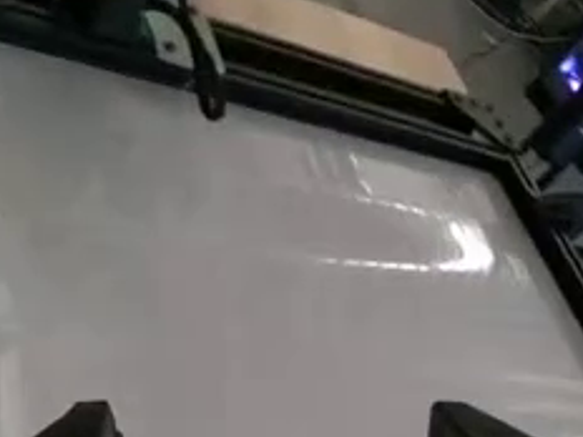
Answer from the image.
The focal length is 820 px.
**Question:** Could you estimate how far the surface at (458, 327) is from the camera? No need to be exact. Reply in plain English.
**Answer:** Measured from the camera, the surface at (458, 327) is 0.55 metres away.

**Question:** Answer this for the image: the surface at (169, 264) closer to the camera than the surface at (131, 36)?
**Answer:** Yes.

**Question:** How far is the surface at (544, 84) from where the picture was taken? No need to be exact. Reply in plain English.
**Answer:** The surface at (544, 84) lies at roughly 3.32 metres from the camera.

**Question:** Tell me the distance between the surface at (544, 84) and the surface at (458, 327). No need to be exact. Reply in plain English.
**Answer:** The surface at (544, 84) and the surface at (458, 327) sit about 2.95 metres from each other.

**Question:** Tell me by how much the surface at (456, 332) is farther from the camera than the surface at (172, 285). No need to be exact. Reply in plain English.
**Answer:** The surface at (456, 332) sits deeper in the scene than the surface at (172, 285), by 0.11 metres.

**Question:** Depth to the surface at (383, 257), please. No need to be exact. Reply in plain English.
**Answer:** In this image, the depth of the surface at (383, 257) is roughly 0.56 metres.

